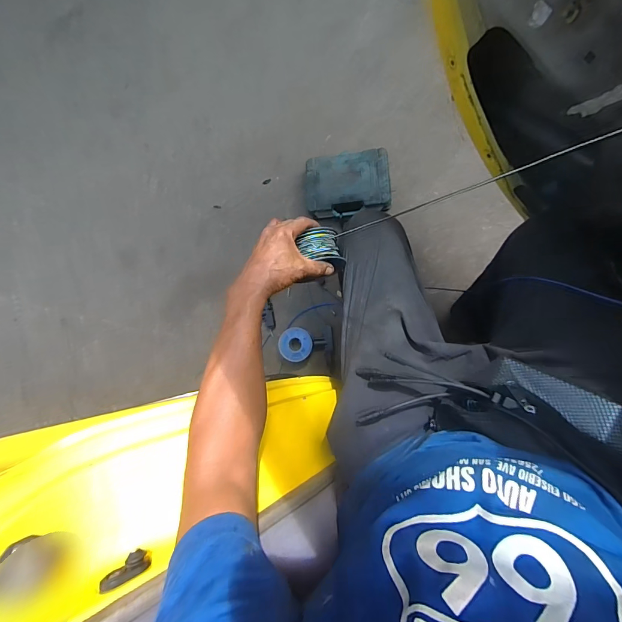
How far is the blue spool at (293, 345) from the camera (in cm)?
103.9
